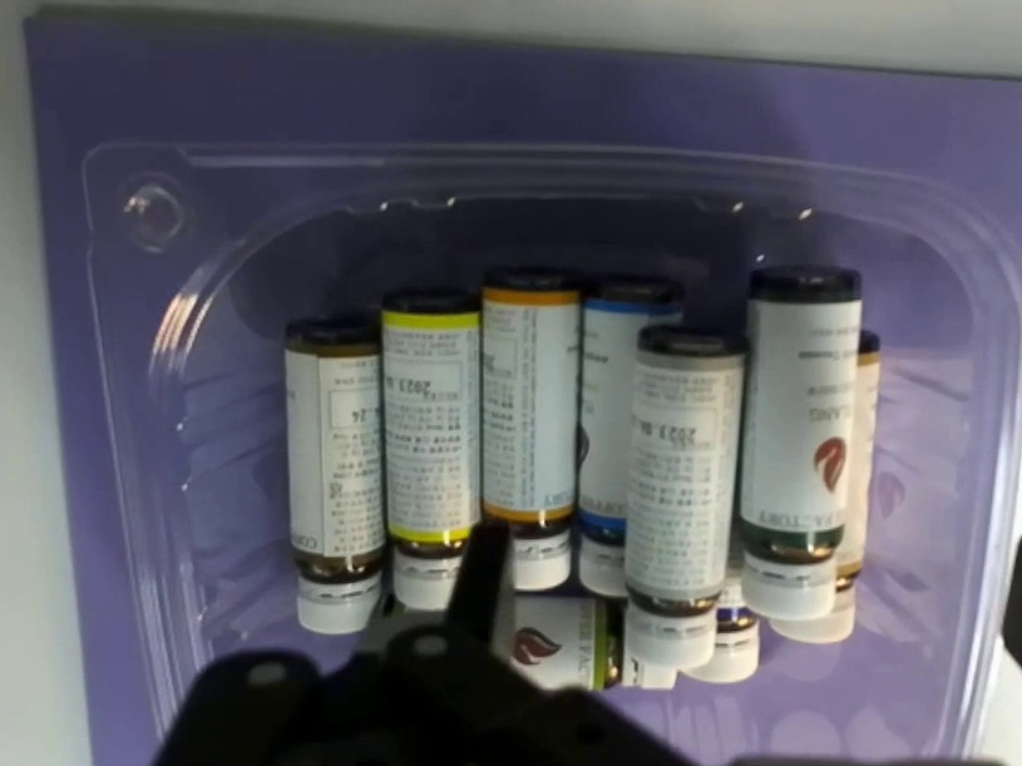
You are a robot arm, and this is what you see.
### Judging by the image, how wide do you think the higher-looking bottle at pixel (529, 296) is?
About 2.3 cm.

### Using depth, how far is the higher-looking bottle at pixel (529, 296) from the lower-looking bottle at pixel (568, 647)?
About 9.0 cm.

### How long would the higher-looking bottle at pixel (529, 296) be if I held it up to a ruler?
About 8.0 cm.

